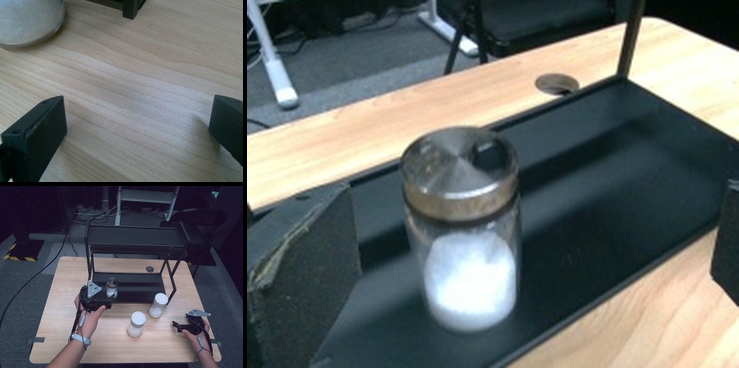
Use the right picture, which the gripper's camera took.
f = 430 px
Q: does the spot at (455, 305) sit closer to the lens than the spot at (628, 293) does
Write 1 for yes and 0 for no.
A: 1
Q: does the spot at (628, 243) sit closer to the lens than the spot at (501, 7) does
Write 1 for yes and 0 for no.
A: 1
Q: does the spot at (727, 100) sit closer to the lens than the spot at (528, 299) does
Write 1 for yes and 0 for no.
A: 0
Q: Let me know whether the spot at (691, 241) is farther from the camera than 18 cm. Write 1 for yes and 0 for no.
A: 1
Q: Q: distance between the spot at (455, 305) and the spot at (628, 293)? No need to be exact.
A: ~11 cm
